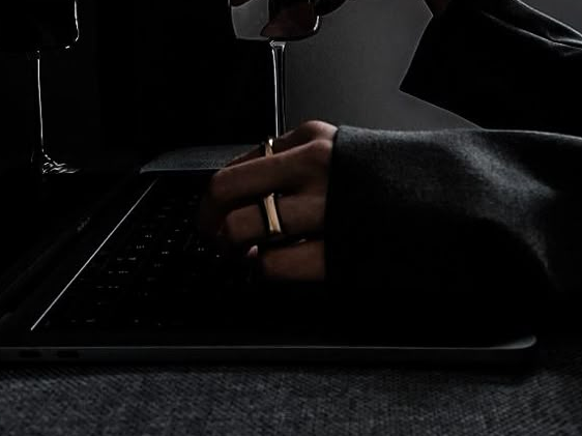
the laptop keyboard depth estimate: 60 centimeters
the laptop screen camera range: 65 centimeters
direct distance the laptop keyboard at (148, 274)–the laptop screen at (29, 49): 13 centimeters
